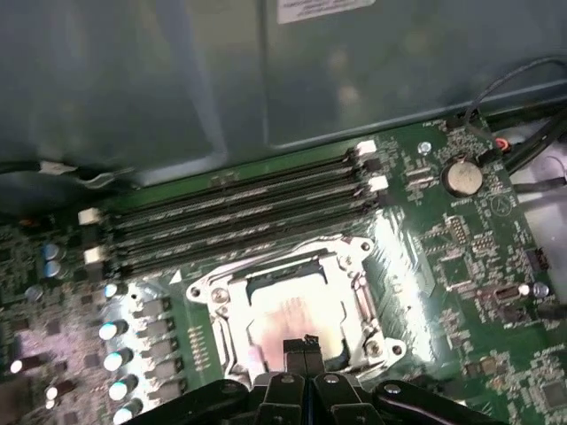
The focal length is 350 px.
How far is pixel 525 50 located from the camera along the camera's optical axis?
162mm

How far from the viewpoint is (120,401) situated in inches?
6.79

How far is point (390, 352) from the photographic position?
18.2cm

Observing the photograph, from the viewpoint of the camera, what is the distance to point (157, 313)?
17.7cm

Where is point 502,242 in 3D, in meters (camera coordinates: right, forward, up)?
(0.125, 0.197, -0.015)

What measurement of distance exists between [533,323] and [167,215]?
207 mm

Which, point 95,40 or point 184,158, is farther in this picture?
point 184,158

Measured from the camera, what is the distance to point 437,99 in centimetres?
19.0

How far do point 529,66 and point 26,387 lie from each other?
0.973ft

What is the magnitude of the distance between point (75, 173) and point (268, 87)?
3.96 inches

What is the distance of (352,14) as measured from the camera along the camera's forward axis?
107mm

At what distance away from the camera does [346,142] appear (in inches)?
7.99

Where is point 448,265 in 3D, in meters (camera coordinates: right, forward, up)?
(0.092, 0.193, -0.027)

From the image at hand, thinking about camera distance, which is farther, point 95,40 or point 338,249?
point 338,249

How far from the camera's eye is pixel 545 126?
221 millimetres

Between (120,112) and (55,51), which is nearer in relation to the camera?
(55,51)

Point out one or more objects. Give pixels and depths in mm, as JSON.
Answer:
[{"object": "green motherboard", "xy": [461, 257], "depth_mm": 194}, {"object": "round silver coin battery", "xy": [462, 177], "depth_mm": 197}, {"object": "cpu", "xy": [285, 320], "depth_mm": 177}]

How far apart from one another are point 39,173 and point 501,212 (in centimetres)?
23.7
